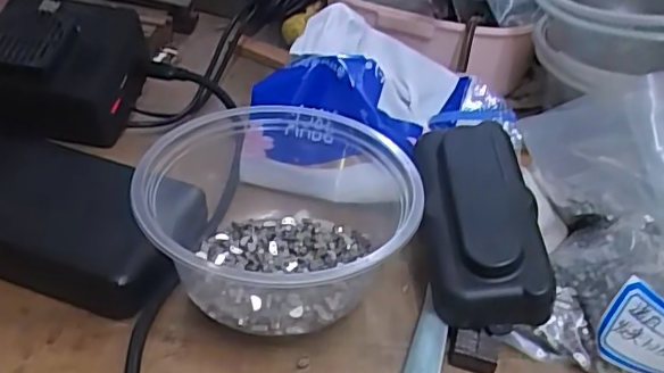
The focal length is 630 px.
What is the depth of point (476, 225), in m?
0.27
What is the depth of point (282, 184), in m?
0.25
